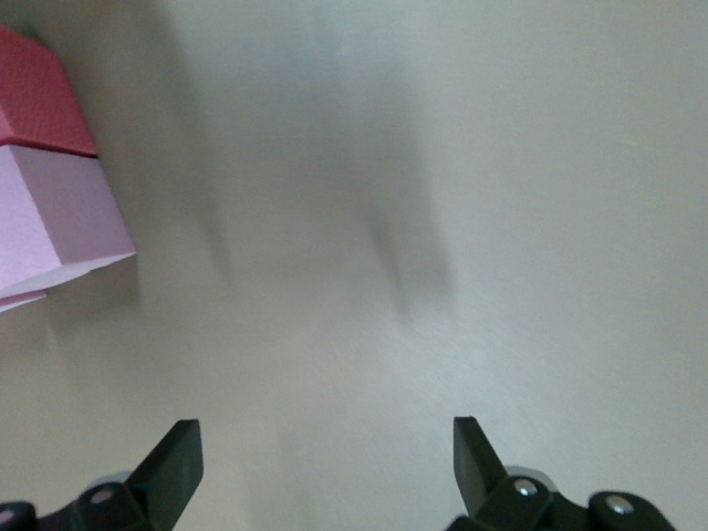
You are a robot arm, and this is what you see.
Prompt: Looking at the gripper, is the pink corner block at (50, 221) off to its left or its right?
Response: left

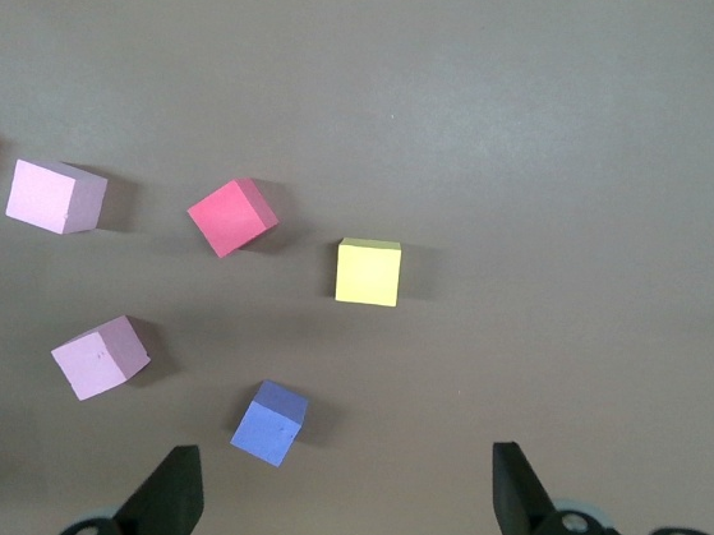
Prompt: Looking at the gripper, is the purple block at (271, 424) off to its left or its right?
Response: left

